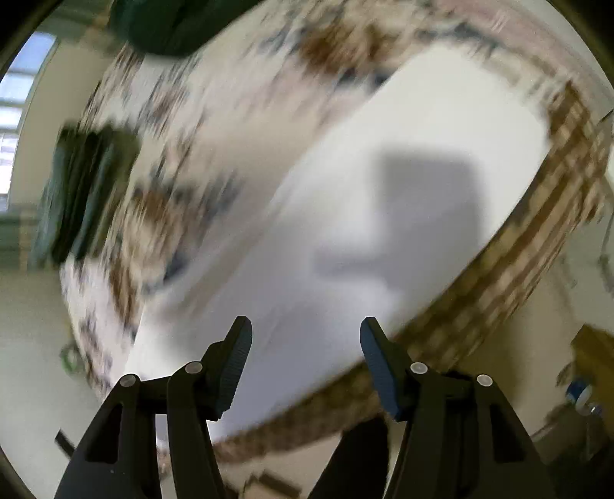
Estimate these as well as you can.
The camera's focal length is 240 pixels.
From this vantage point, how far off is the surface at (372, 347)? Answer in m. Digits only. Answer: 0.101
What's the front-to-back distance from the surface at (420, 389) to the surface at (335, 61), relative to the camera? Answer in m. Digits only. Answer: 0.168
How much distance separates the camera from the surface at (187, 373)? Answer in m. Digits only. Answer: 0.073
